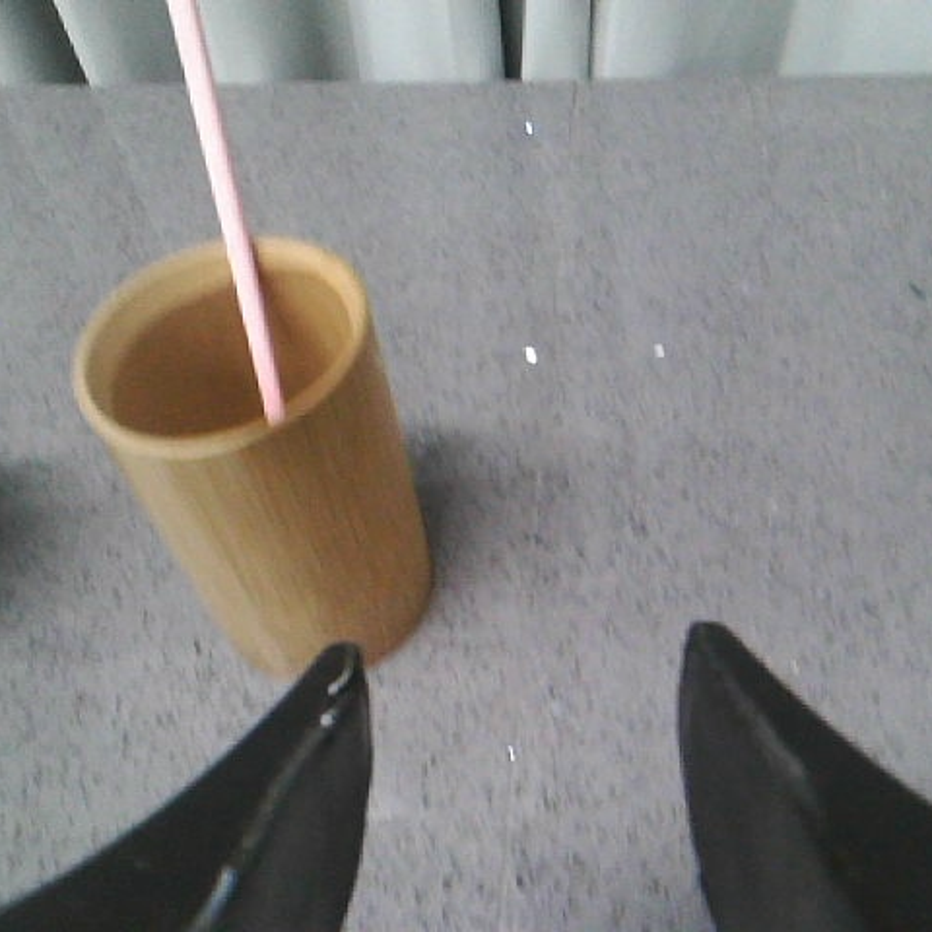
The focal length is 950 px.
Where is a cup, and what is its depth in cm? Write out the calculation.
Pixel: (292, 523)
Endpoints: (134, 491), (397, 424)
Apparent span = sqrt((397 - 134)**2 + (491 - 424)**2) = 271 px
Real span ~ 7.4 cm
Distance from the camera = focal length * real span / apparent span = 950 * 7.4 / 271 = 25.9 cm
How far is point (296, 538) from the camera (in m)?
0.266
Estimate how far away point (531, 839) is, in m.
0.296
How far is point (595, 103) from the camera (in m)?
0.566
